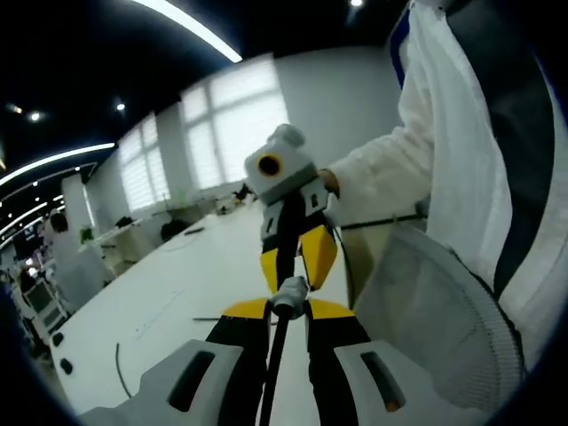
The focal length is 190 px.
* **which farther the spot at (316, 194) vs the gland at (290, 294):** The spot at (316, 194)
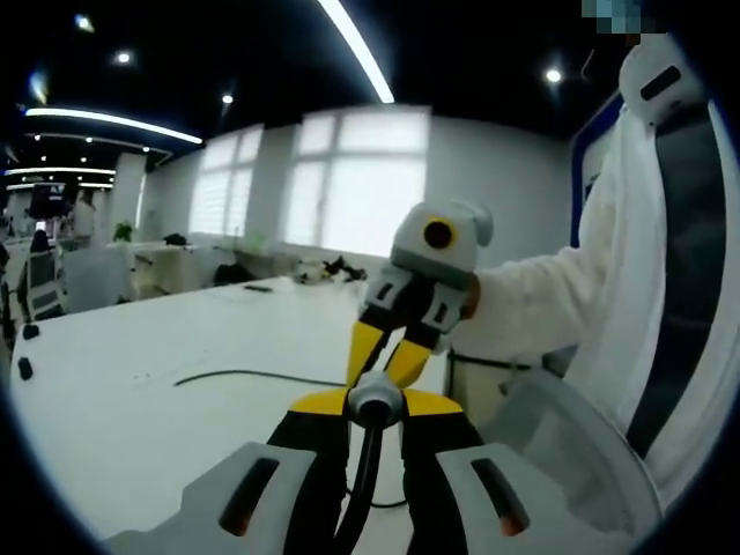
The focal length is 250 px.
* **which farther the gland at (376, 400) vs the spot at (552, 168):** The spot at (552, 168)
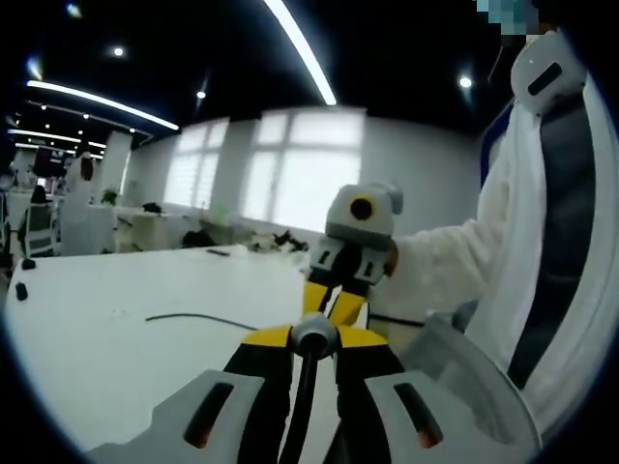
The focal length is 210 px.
* **which farther the gland at (313, 335) vs the spot at (368, 128):** The spot at (368, 128)
